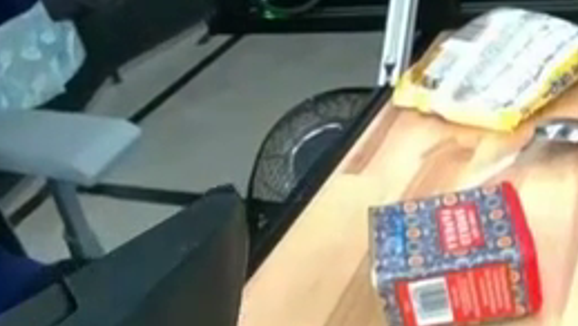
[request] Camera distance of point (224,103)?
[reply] 9.1 feet.
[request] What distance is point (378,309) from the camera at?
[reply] 1.3 feet.
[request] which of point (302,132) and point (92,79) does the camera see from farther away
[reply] Point (92,79).
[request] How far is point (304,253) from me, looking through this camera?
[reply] 1.5 feet.
